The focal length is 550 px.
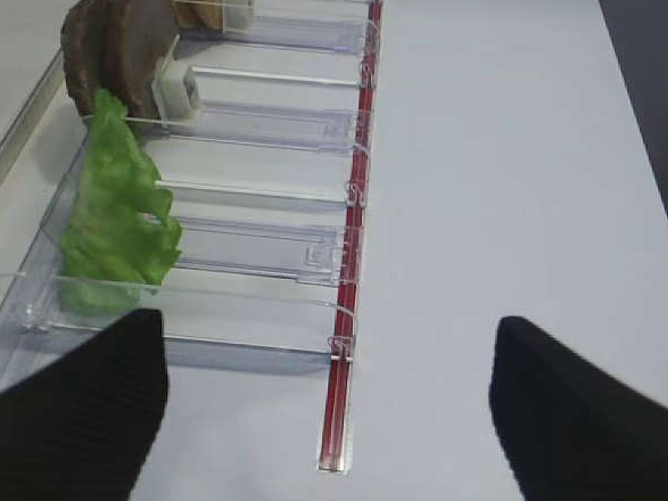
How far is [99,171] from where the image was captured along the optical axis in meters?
0.269

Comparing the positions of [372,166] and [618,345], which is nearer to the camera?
[618,345]

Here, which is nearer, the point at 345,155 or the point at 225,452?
the point at 225,452

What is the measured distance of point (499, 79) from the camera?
1.419 feet

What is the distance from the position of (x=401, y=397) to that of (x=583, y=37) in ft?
1.173

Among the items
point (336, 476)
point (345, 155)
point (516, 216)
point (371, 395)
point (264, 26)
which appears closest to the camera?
point (336, 476)

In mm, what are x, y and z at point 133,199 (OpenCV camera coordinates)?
(-95, -24, 264)

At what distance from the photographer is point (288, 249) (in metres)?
0.338

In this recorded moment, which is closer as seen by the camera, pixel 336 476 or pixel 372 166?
pixel 336 476

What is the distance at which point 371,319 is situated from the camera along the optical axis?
31.5 centimetres

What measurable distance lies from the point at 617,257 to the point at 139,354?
31.9 centimetres

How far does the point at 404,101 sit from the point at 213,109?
142 millimetres

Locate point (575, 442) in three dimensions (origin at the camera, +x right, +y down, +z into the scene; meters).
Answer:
(0.038, 0.030, 0.089)

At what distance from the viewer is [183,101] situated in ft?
1.215

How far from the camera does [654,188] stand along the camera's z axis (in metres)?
0.377

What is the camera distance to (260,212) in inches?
13.91

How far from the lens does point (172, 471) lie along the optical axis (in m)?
0.267

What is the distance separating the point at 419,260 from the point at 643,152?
19.4cm

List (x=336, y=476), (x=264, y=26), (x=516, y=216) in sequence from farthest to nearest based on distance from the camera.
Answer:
(x=264, y=26) > (x=516, y=216) > (x=336, y=476)

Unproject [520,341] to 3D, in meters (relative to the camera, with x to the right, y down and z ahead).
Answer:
(0.036, 0.017, 0.108)

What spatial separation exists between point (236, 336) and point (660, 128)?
654 millimetres

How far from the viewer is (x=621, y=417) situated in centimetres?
8.0

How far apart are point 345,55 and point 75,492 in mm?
413
